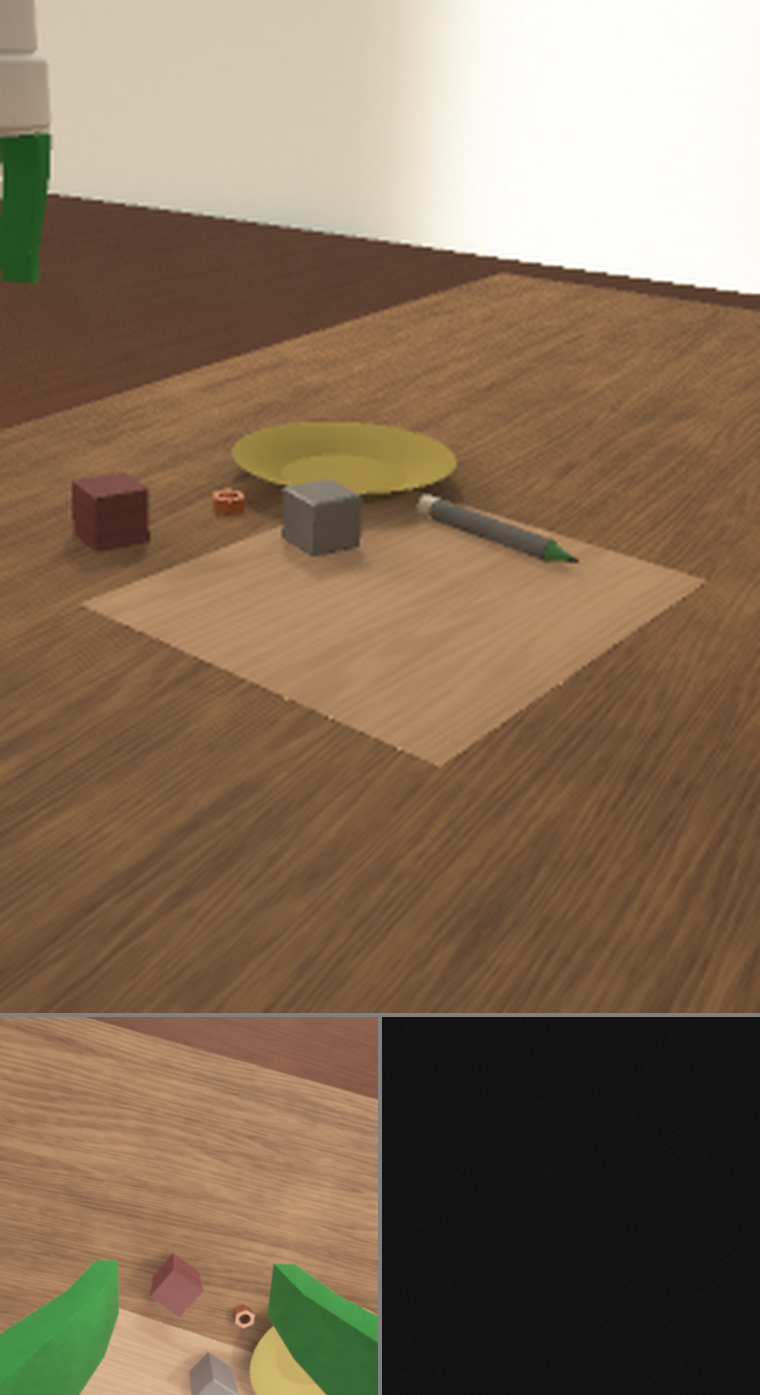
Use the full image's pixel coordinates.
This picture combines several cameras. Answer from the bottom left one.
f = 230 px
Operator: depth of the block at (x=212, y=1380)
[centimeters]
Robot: 23.5 cm.
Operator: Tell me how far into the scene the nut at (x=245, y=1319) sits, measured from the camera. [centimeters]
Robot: 25.7 cm.
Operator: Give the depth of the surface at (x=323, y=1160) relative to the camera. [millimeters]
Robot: 226 mm.
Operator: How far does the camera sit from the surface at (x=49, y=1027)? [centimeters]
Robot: 18.2 cm.
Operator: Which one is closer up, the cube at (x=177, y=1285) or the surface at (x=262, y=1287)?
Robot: The cube at (x=177, y=1285).
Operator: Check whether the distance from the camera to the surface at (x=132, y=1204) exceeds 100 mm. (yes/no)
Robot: Yes.
